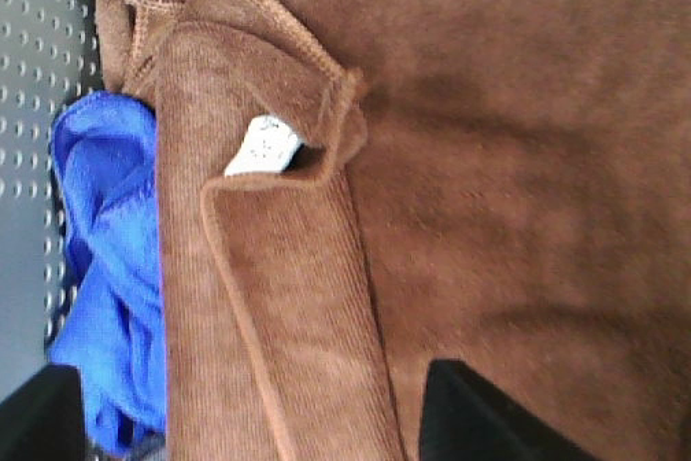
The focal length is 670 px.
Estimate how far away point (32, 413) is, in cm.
9.6
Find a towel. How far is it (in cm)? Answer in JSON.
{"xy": [362, 209], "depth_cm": 22.5}
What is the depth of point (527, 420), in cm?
9.5
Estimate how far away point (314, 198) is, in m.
0.22
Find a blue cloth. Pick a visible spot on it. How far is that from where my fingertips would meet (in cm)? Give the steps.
Where the fingertips would meet: pixel (249, 411), depth: about 12.1 cm
Blue cloth: pixel (108, 291), depth: about 25.2 cm
Ahead = object depth - fingertip depth = 25.2 - 12.1 = 13.1 cm
Right of the fingertips: about -5.2 cm
Down from the fingertips: about -1.0 cm
Distance = sqrt(ahead^2 + right^2 + down^2) = sqrt(13.1^2 + (-5.2)^2 + (-1.0)^2) = 14.1 cm
